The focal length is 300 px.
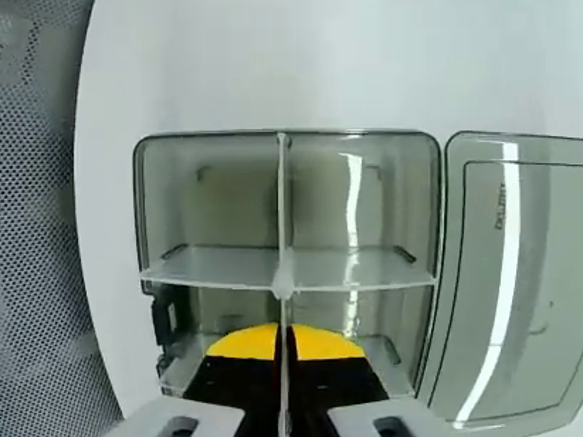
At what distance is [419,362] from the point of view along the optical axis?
113 millimetres

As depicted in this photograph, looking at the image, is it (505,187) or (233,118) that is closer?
(505,187)

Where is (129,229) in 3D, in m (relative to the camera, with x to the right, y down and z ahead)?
(-0.093, 0.008, 0.155)

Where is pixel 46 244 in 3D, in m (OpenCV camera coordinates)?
(-0.173, 0.023, 0.159)

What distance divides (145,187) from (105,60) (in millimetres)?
111

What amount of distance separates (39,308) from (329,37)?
263 millimetres

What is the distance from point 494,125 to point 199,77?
171 mm

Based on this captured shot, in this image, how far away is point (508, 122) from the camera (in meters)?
0.14

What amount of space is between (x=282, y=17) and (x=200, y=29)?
0.155 feet

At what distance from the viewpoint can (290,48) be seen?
0.14 m

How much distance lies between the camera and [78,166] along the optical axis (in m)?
0.15

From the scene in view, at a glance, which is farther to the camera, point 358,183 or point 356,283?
point 358,183

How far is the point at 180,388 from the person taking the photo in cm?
11.4

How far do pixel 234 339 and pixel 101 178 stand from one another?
5.06 inches

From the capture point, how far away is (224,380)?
0.07 metres

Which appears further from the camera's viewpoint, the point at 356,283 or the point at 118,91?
the point at 118,91

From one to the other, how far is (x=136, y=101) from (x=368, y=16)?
0.14 m

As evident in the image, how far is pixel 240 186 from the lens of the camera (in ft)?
0.49

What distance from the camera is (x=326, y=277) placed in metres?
0.11

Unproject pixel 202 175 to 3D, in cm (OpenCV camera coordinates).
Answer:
(-4.6, -2.2, 14.8)

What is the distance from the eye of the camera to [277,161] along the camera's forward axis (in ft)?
0.48
